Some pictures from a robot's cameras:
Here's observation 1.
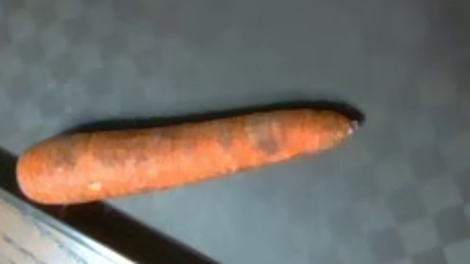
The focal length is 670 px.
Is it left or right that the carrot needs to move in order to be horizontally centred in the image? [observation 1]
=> right
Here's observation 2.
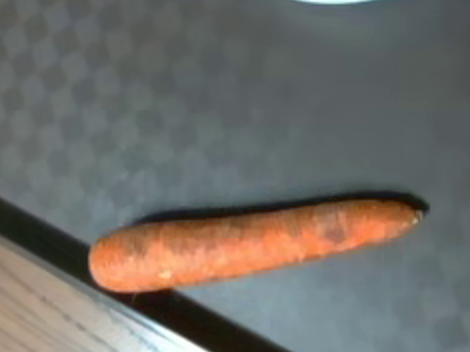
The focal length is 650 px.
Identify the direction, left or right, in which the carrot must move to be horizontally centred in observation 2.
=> right
